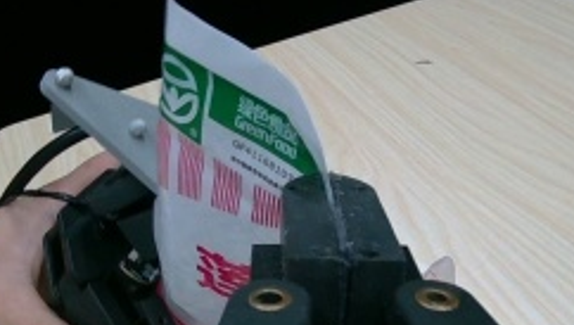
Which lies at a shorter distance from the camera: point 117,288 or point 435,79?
Between point 117,288 and point 435,79, the lens is nearest to point 117,288.

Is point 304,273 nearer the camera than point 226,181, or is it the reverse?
Out of point 304,273 and point 226,181, closest to the camera is point 304,273.

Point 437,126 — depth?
The range from the camera to point 437,126 is 407 mm.

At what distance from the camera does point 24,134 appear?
Measured from the camera, point 24,134 is 428 mm away.

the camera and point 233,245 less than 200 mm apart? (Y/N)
Y

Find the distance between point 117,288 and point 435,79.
Going straight from point 117,288 to point 435,79 covers 346 mm.

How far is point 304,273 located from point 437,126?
Taking depth into account, point 304,273 and point 437,126 are 350 mm apart.

